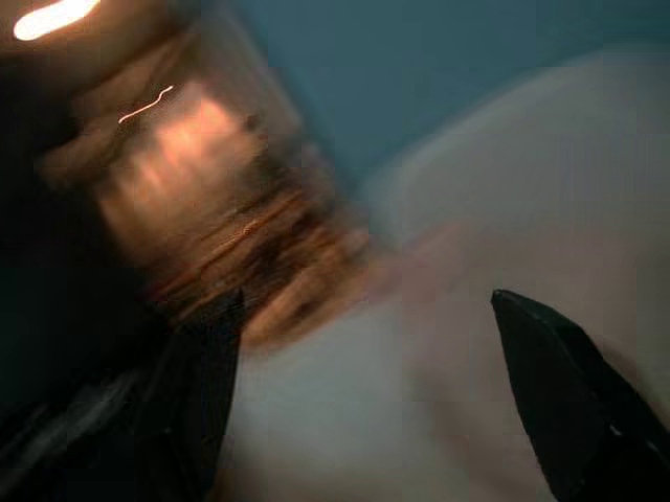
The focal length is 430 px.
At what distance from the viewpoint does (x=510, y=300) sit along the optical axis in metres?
0.101

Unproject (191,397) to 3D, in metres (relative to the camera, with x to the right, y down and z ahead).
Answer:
(-0.025, 0.026, 0.072)

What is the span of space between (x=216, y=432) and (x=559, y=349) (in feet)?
0.227

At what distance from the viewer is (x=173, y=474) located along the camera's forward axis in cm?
6.8

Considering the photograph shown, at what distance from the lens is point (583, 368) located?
0.074 metres

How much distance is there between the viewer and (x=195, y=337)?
0.082 m

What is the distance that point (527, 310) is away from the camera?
9.2 cm

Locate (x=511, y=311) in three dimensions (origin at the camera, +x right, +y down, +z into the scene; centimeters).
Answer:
(4.1, 1.6, 10.0)

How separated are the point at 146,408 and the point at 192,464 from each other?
0.043ft

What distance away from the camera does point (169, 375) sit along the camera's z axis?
7.4 cm

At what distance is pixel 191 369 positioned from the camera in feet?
0.248

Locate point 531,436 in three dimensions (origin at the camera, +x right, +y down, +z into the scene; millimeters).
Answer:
(43, 42, 93)

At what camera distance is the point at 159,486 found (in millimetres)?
67

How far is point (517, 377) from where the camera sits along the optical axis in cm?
9.9
